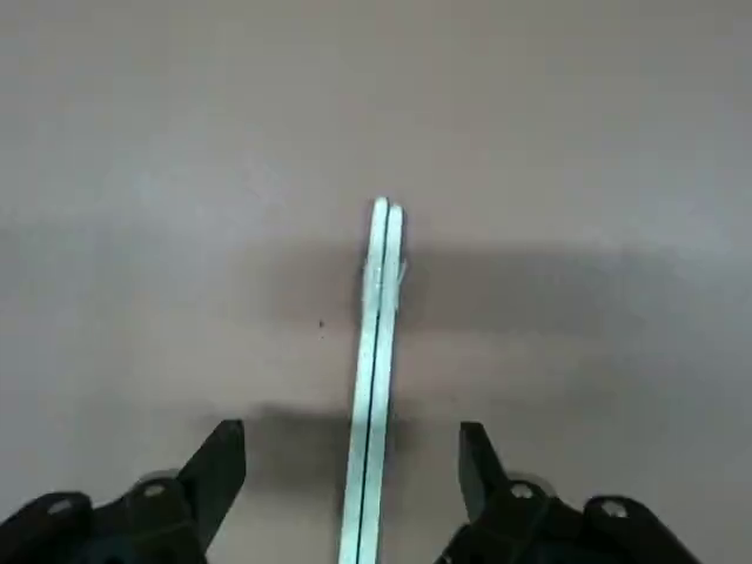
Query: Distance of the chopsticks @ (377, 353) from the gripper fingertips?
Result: 3 cm
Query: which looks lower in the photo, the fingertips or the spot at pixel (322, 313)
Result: the fingertips
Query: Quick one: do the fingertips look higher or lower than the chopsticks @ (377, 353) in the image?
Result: lower
